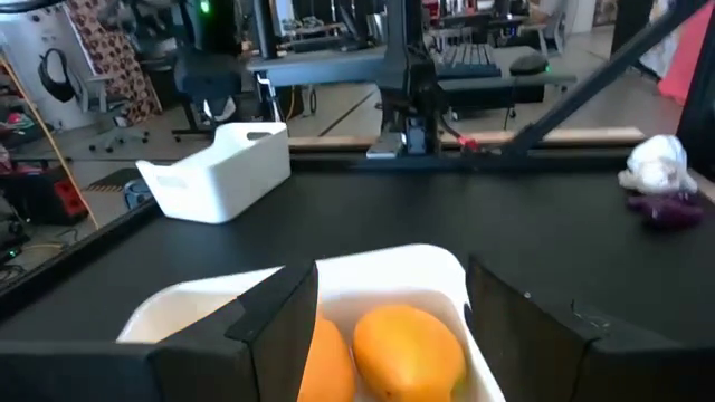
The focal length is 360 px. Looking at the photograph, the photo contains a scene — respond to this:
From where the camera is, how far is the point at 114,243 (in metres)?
0.462

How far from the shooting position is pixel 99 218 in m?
2.398

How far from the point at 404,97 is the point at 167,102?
5.007m

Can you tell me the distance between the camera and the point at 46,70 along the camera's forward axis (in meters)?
3.498

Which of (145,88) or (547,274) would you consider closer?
(547,274)

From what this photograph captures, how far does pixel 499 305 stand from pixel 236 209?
45.3 cm

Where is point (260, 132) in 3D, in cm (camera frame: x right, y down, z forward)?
(-16.4, -11.9, 59.4)

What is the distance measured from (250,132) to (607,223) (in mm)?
513

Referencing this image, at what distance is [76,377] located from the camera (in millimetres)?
36

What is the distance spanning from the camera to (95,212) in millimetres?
2473

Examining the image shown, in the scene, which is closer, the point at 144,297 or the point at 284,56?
the point at 144,297

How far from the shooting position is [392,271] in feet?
0.794

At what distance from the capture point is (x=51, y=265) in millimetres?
400

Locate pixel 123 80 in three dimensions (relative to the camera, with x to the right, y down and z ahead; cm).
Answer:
(-279.6, -145.7, 422.0)

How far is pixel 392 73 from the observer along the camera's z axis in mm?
518

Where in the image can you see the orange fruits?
(408, 352)

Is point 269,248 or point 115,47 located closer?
point 269,248

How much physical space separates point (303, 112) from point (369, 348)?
3631mm
